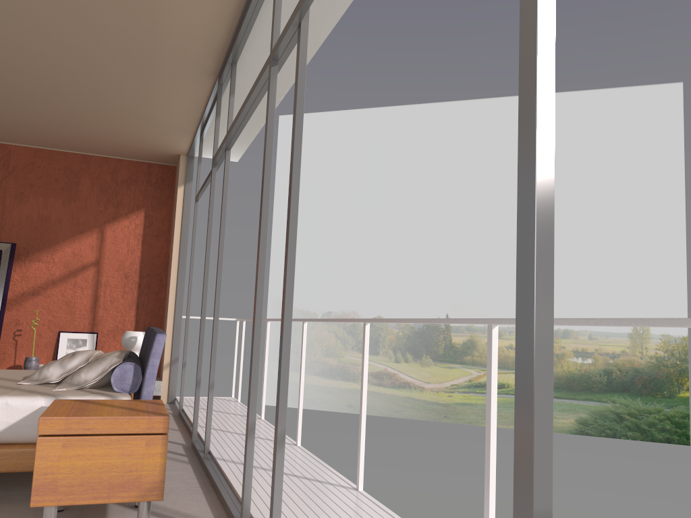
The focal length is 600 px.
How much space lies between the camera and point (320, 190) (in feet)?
84.3

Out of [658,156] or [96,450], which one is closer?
[96,450]

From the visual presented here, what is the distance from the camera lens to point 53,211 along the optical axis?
7.68 m

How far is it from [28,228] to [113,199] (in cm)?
108

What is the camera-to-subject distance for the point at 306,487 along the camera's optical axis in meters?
3.52

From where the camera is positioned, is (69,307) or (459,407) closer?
(69,307)

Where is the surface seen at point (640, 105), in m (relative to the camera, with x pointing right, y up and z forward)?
(10.75, 5.60, 21.84)

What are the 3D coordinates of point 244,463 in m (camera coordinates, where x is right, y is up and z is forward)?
(-0.48, -0.98, 2.87)

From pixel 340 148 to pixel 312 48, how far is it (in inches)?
836

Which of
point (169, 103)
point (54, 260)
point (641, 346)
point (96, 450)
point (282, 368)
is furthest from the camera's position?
point (641, 346)

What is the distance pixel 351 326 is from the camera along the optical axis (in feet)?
80.2

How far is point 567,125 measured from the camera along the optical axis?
74.2ft

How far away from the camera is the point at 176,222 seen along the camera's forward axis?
25.0ft

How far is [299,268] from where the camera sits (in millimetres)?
25545

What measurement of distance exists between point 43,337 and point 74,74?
367 centimetres

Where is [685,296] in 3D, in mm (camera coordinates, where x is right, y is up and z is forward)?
(11686, -1288, 20582)

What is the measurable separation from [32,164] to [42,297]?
1.70 metres

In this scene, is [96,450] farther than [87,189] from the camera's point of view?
No

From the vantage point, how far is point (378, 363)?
23.9 m

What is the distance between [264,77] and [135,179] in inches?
210

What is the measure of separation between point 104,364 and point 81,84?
10.0 feet

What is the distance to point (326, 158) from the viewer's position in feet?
84.5

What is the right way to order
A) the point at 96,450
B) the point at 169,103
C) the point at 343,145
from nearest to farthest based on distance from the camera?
the point at 96,450 → the point at 169,103 → the point at 343,145
